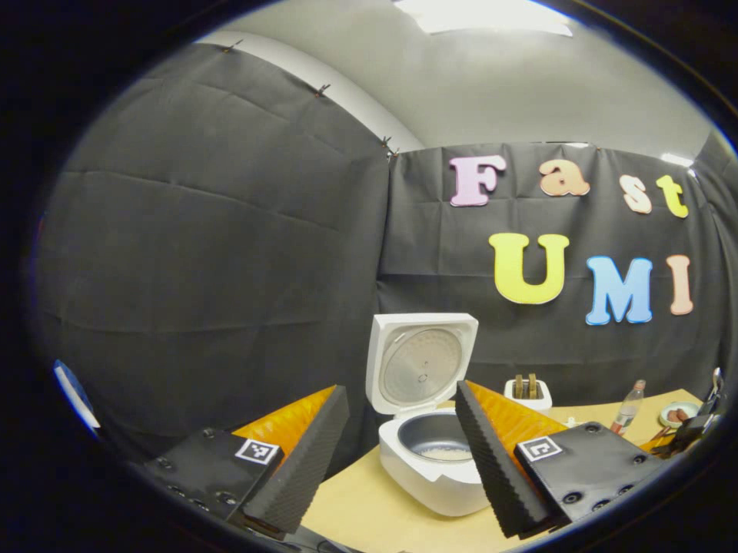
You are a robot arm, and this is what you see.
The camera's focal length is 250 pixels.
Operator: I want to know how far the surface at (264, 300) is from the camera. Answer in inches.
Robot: 28.9 in, roughly.
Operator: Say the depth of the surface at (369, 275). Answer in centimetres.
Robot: Around 121.9 cm.
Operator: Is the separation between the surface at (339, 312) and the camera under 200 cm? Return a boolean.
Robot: true
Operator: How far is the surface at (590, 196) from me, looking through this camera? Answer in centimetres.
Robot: It's 71.9 cm away.
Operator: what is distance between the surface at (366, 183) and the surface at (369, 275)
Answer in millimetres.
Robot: Close to 559 mm.
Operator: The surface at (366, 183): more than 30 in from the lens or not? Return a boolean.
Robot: true
